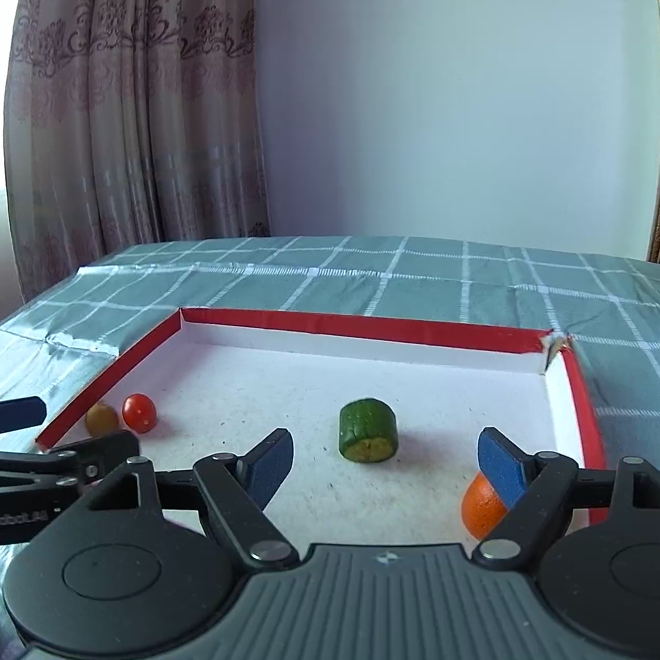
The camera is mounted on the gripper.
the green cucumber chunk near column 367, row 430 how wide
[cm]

Approximately 3 cm.

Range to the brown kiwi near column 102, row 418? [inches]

Approximately 8 in.

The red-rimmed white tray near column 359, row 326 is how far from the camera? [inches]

Approximately 12 in.

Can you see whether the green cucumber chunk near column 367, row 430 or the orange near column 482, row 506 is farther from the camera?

The green cucumber chunk.

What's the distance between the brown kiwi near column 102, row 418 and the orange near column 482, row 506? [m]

Approximately 0.24 m.

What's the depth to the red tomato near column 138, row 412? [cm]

Approximately 22 cm.

